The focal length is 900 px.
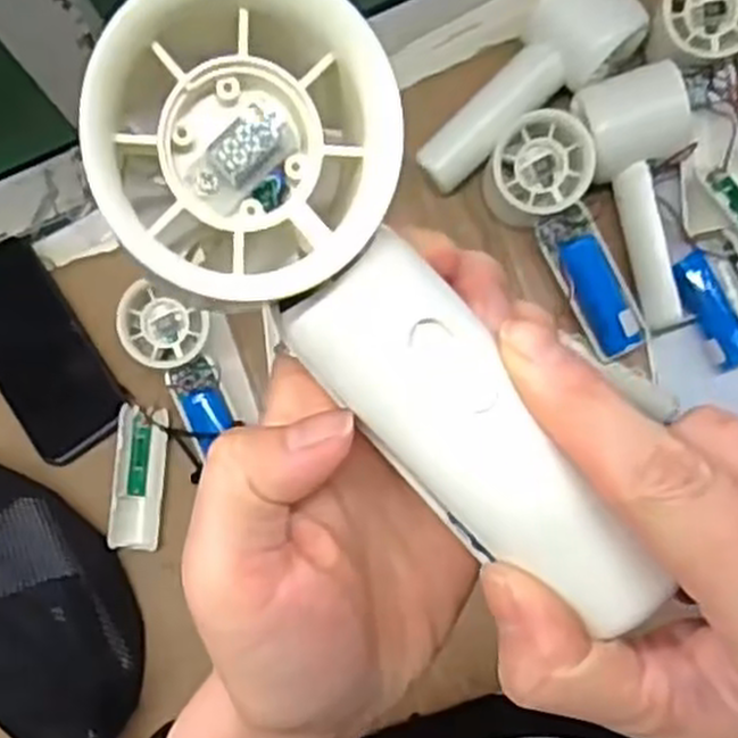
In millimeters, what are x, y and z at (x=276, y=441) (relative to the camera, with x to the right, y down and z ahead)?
(-19, 16, 185)

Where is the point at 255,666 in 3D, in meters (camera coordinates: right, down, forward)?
(-0.025, 0.065, 0.187)

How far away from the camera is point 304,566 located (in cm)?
19.0

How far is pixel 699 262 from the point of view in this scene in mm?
589

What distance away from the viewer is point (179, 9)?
17.0cm

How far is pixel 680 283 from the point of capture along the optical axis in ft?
1.917

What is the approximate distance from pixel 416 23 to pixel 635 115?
16.4 centimetres

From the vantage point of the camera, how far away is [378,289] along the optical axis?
7.16 inches

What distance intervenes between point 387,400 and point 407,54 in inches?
19.91

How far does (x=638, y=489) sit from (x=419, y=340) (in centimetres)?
4.9

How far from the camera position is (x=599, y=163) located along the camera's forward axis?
1.901 feet

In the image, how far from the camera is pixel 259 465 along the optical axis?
0.181 meters

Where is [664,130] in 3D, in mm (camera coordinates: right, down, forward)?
(164, -129, 570)

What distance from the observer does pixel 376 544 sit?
0.216 meters

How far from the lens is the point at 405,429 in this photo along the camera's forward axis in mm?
183

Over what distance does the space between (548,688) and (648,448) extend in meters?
0.053
